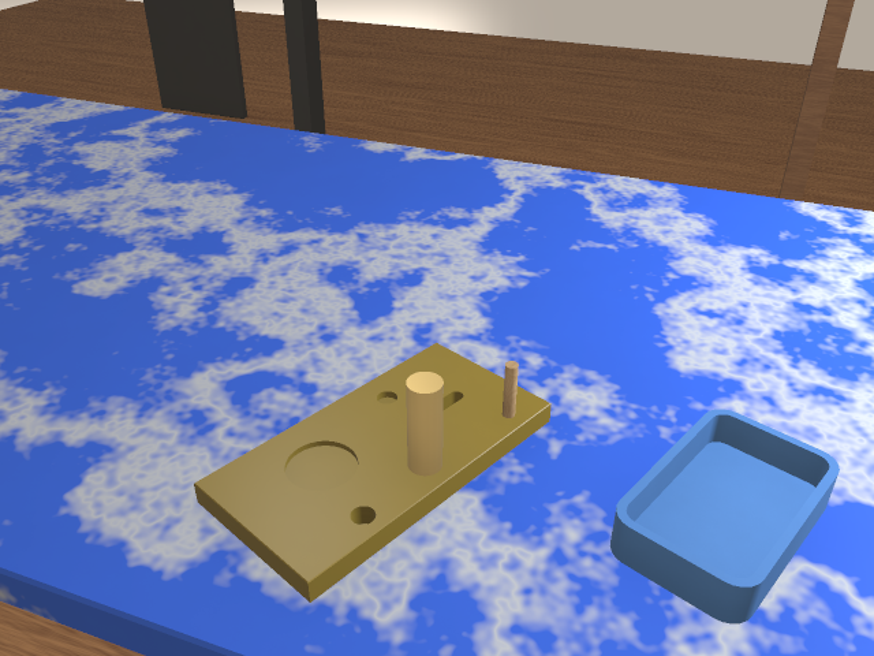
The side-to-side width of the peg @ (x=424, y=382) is 20 mm.
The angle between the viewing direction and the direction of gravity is 57 degrees.
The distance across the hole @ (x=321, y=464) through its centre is 42 mm.
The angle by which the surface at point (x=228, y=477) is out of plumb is 90 degrees.
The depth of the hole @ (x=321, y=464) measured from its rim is 4 mm.
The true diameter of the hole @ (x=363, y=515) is 14 mm.
